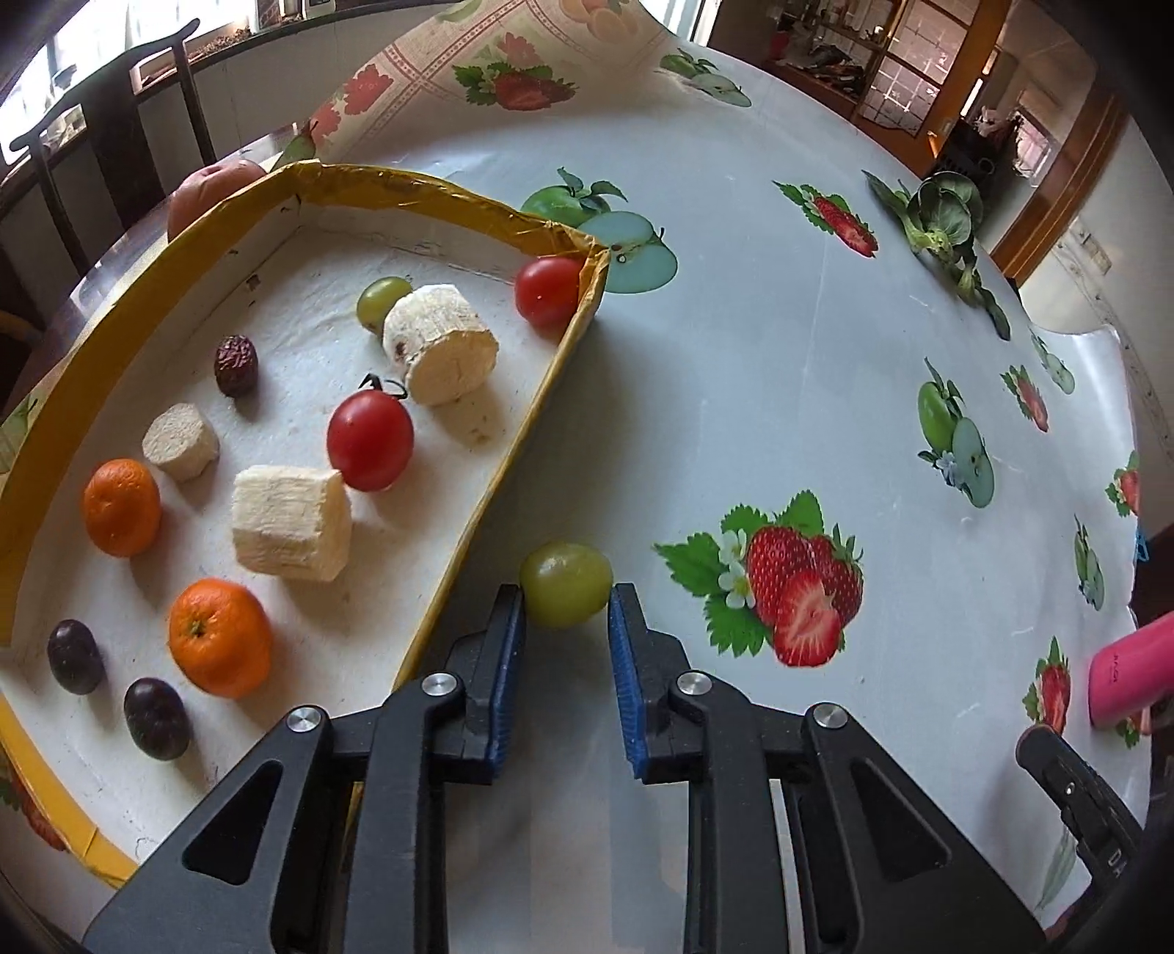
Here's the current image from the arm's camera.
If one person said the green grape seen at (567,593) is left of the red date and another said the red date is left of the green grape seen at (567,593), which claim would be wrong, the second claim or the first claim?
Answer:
The first claim
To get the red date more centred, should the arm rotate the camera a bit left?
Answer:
Yes
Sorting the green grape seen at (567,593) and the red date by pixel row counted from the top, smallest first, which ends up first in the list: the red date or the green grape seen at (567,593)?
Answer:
The red date
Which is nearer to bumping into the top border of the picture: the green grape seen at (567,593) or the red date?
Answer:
The red date
